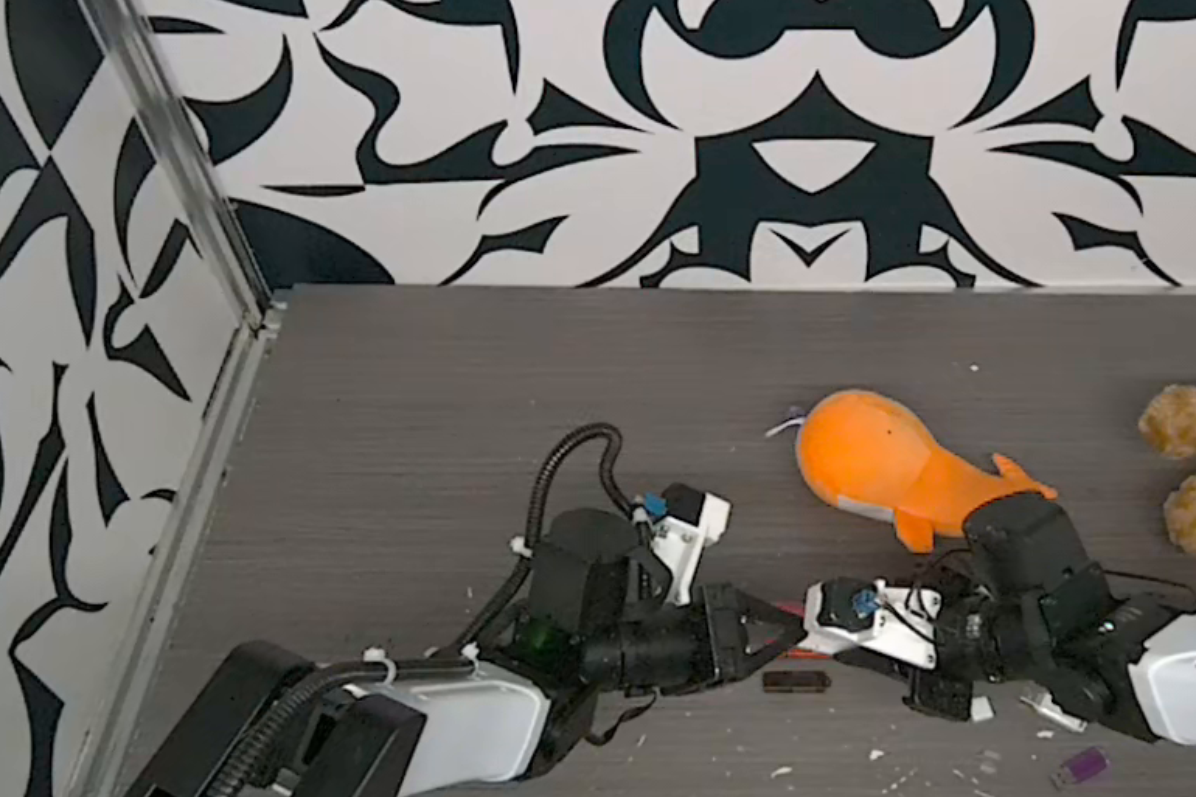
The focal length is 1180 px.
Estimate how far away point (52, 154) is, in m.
0.934
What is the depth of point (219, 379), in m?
1.219
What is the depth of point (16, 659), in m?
0.894
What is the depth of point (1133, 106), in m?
1.099
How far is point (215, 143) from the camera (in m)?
1.121
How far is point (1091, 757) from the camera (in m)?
0.916
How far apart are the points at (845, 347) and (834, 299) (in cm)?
5.2
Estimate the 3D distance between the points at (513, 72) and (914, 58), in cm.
36.2
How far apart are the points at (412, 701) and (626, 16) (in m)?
0.677
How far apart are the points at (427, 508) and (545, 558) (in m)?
0.079
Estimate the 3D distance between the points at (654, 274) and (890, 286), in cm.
25.1
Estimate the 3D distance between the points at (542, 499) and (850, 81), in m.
0.544
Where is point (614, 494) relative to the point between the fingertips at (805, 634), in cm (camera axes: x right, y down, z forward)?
-13.9, -10.6, -3.0
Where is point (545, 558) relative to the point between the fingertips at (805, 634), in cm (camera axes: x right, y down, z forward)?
-16.6, -7.4, -15.1
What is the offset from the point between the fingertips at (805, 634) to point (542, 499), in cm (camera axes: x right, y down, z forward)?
-16.9, -11.0, -14.9
